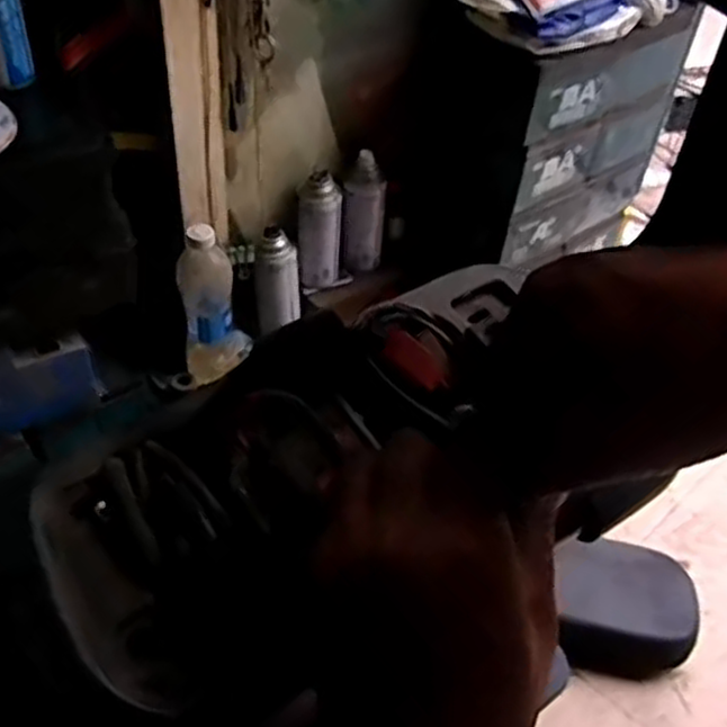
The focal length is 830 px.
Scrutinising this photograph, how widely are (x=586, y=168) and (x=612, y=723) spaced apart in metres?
0.700

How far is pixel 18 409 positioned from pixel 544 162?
70.6 centimetres

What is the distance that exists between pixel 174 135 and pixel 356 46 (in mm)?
269

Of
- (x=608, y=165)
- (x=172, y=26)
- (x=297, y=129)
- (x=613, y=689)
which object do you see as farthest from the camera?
(x=608, y=165)

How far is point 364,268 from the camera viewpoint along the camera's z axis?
118.6 cm

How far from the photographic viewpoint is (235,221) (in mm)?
1057

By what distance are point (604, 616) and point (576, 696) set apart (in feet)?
0.315

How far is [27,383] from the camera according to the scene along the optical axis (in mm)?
905

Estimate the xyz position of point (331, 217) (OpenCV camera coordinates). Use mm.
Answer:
(-43, -188, 1094)

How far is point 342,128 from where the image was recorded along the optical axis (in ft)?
3.599

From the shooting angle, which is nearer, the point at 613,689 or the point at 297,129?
the point at 613,689

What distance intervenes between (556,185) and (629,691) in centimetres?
63.1

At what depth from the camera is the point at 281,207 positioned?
108.2cm

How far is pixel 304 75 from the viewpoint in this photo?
3.254 ft

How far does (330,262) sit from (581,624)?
56.2cm

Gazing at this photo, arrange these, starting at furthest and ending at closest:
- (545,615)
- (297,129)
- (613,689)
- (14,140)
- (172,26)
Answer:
(297,129), (613,689), (172,26), (14,140), (545,615)

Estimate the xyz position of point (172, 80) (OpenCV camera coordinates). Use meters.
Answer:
(-0.200, -0.294, 0.879)

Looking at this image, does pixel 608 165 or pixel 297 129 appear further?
pixel 608 165

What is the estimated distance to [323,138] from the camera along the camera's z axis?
1083mm

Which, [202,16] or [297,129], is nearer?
[202,16]

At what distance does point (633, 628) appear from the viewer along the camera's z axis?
929mm

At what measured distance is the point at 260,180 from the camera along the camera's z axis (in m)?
1.034

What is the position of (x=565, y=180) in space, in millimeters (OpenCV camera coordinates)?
(261, -236, 1116)
